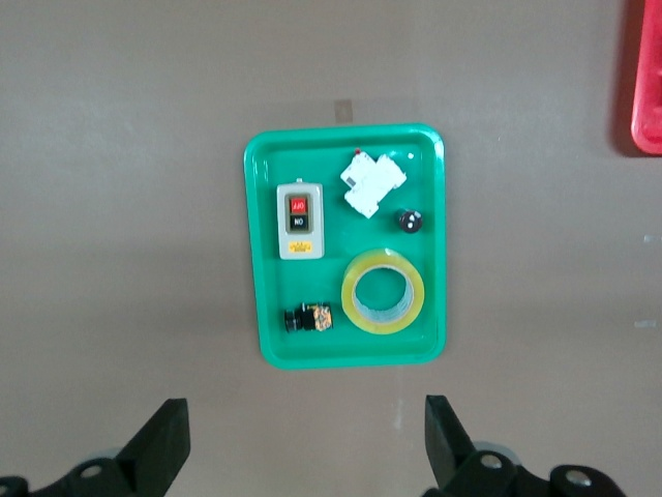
Input: Please estimate the fingertips' distance from the green tray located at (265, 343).
A. 26.5 in B. 10.4 in C. 16.6 in D. 42.4 in
Output: C.
